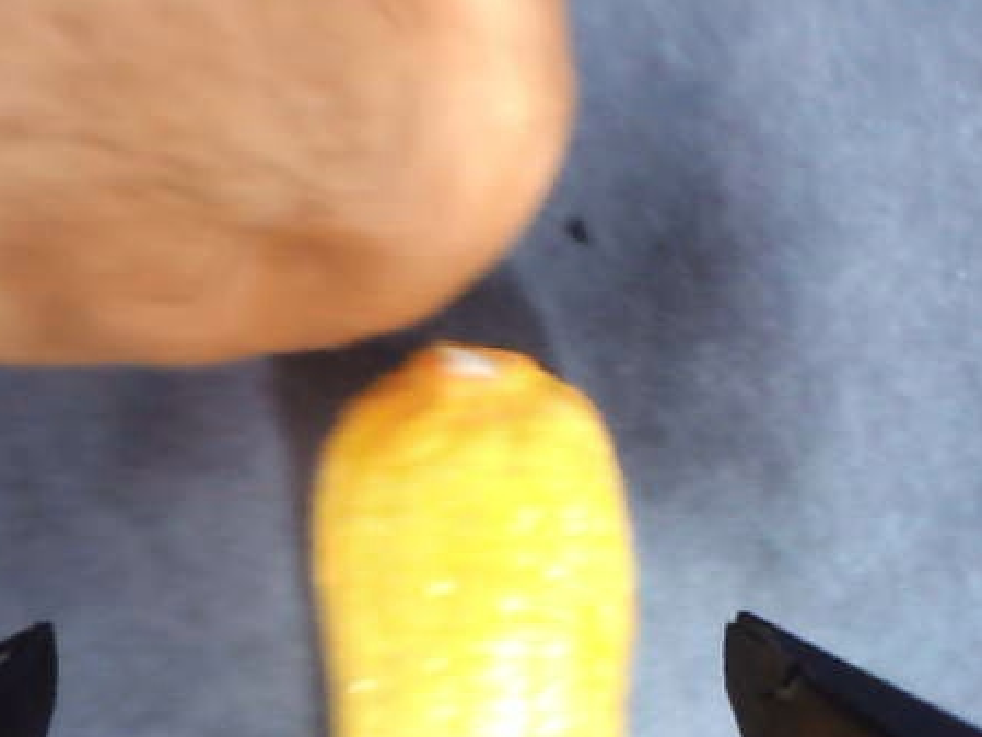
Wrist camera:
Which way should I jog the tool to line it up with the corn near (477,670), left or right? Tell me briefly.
Horizontally, the corn near (477,670) is offset from the gripper to the right.
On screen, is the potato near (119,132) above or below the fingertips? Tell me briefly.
The potato near (119,132) appears above the fingertips in the camera image.
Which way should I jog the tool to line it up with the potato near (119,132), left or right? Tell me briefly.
Horizontally, the potato near (119,132) is offset from the gripper to the left.
